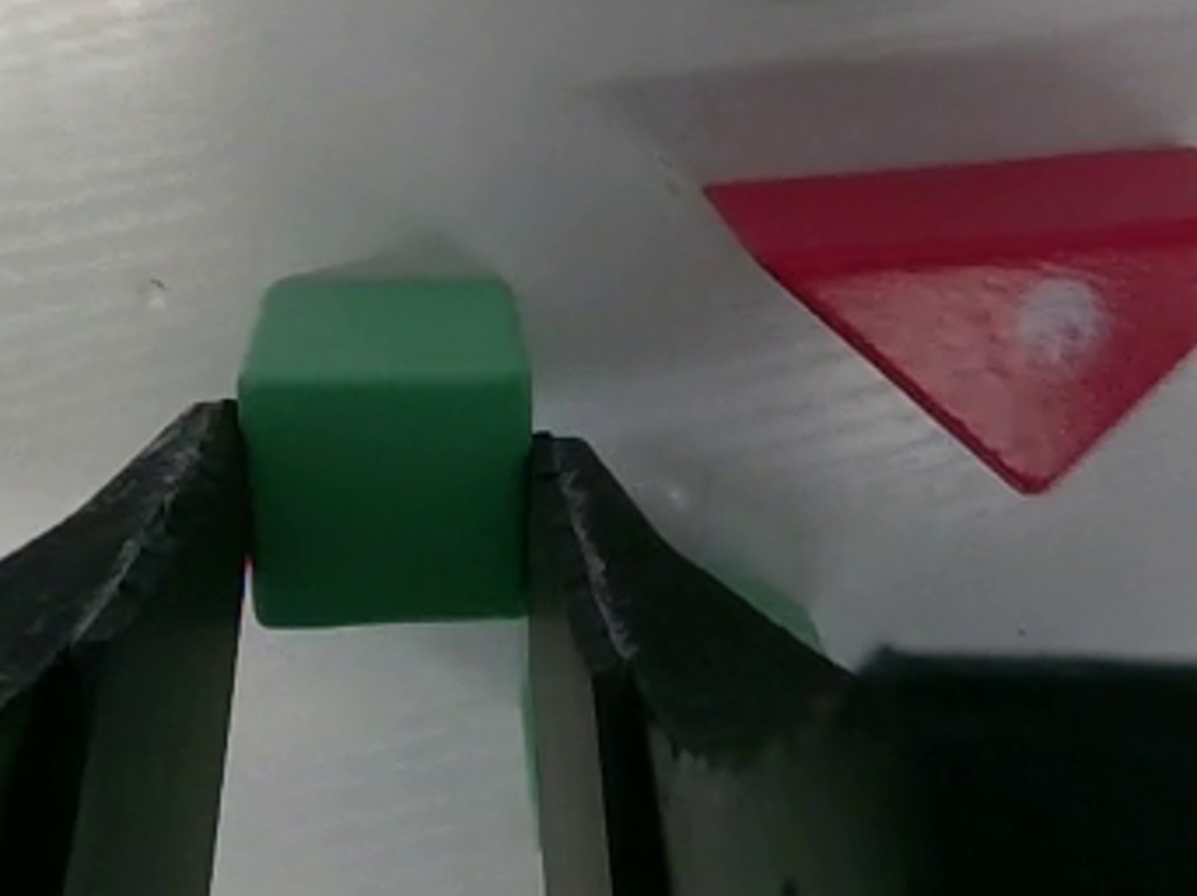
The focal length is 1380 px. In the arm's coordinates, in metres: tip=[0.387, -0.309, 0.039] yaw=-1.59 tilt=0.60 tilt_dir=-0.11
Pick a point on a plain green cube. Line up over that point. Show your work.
Plain green cube: pixel (386, 390)
Where the gripper would land: (388, 453)
Gap right in the picture: about 0.000 m
Gap up in the picture: about 0.010 m
Picture right, in the arm's axes = (cos(yaw), sin(yaw)) = (cos(-1.59), sin(-1.59)) = (-0.019, -1.000)
Picture up, in the arm's axes = (-sin(yaw), cos(yaw)) = (1.000, -0.019)
Move = gap right * picture right + gap up * picture up = 0.000 * (-0.019, -1.000) + 0.010 * (1.000, -0.019) = (0.010, 0.000) m
Target = tip + move = (0.387, -0.309) + (0.010, 0.000) = (0.397, -0.309) m
Distance to move = sqrt(0.010^2 + 0.000^2) = 0.010 m
Lined up to begin with (within 0.02 m)? 0.010 < 0.02, so yes
